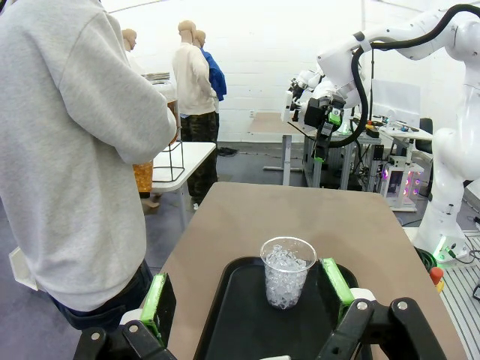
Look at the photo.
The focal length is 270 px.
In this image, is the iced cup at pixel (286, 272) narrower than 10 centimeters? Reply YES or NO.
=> YES.
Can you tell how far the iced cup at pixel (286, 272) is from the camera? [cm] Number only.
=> 38.8
